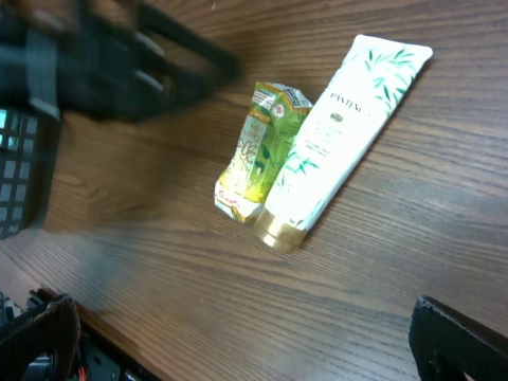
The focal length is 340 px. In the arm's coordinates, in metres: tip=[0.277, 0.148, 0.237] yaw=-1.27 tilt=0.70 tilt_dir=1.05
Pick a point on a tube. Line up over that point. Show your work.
Tube: at (374, 78)
Going straight down, the gripper lands at: (380, 243)
Offset right in the image ≈ 0.001 m
Offset up in the image ≈ 0.143 m
Image right, in the arm's axes = (cos(yaw), sin(yaw)) = (cos(-1.27), sin(-1.27)) = (0.296, -0.955)
Image up, in the arm's axes = (-sin(yaw), cos(yaw)) = (0.955, 0.296)
Move = offset right × image right + offset up × image up = 0.001 × (0.296, -0.955) + 0.143 × (0.955, 0.296) = (0.137, 0.041) m
Goal = tip + move = (0.277, 0.148) + (0.137, 0.041) = (0.414, 0.189) m
Distance to move = √(0.137² + 0.041²) = 0.143 m
Lined up already (within 0.02 m)? 0.143 ≥ 0.02, so no
